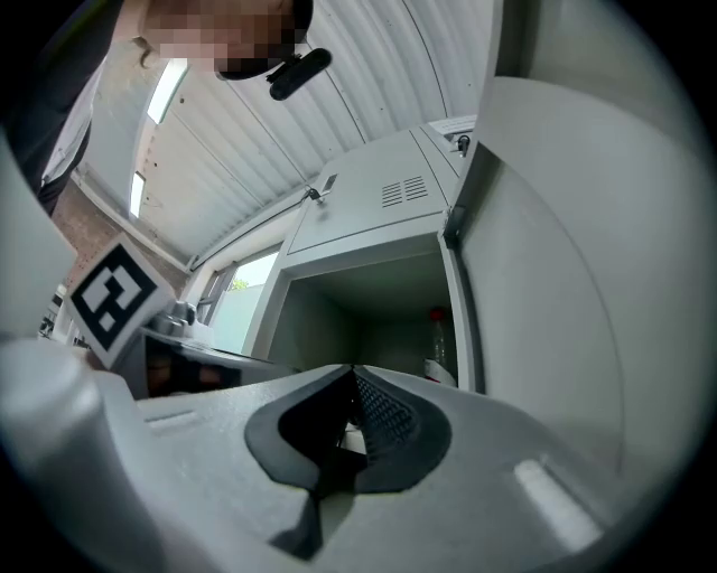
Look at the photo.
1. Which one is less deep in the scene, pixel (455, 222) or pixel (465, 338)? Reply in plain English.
Pixel (465, 338) is the nearer one.
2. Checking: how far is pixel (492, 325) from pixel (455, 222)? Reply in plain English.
Just about 3.8 in.
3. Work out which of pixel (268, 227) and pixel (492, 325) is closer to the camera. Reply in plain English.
Pixel (492, 325) is the nearer one.
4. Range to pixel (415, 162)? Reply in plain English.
10.3 in or so.
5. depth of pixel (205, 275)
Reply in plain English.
Depth: 106.3 in.
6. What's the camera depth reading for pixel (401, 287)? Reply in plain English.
13.2 in or so.
